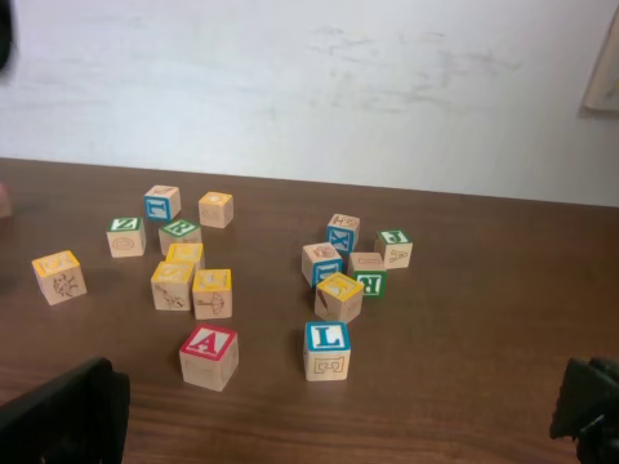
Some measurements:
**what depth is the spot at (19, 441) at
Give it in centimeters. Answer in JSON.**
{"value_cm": 6.3}

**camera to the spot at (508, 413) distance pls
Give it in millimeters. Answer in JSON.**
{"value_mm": 290}

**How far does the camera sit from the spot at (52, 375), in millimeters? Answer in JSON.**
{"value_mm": 298}

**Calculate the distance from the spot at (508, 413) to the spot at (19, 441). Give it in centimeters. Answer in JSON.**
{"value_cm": 30.8}

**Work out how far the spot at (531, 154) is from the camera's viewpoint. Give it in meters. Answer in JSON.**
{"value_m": 0.601}

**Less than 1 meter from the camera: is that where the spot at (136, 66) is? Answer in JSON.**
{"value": true}

